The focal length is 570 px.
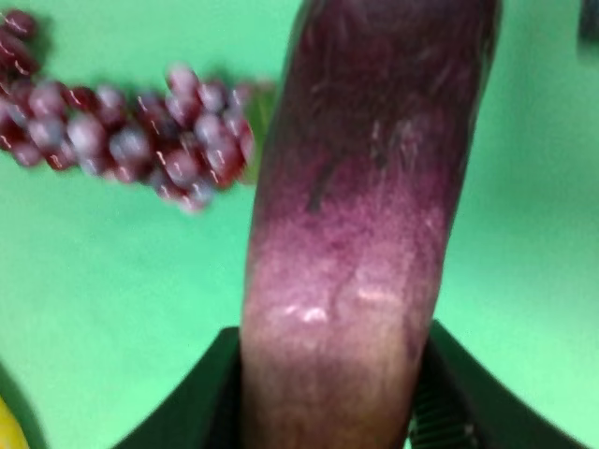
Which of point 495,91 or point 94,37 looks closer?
point 495,91

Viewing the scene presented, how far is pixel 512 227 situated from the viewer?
1.082 ft

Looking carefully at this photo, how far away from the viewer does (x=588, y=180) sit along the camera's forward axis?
327mm

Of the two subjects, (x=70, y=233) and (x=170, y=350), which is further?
(x=70, y=233)

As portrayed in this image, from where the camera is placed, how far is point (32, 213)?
0.387m

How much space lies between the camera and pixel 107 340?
14.19 inches

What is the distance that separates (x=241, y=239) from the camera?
35.7cm

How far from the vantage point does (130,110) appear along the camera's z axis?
34.0 cm

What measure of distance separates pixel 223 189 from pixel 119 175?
0.209ft

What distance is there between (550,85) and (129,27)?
278 millimetres

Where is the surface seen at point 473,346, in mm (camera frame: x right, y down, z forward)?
(98, 70, 322)

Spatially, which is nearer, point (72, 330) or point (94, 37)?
point (72, 330)

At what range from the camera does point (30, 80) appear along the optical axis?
381mm

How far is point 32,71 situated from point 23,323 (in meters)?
0.169

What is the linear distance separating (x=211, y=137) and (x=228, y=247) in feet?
0.248

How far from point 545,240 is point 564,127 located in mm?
68

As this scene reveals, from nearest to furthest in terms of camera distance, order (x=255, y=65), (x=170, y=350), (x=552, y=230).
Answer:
1. (x=552, y=230)
2. (x=170, y=350)
3. (x=255, y=65)

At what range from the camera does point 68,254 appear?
1.235 feet

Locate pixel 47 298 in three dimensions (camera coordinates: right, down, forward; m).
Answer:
(-0.163, 0.050, 0.373)

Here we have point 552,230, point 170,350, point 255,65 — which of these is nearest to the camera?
point 552,230

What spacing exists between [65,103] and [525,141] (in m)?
0.272

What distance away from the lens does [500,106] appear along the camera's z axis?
344 mm

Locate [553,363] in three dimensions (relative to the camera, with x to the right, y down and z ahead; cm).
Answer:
(13.9, 7.7, 31.3)
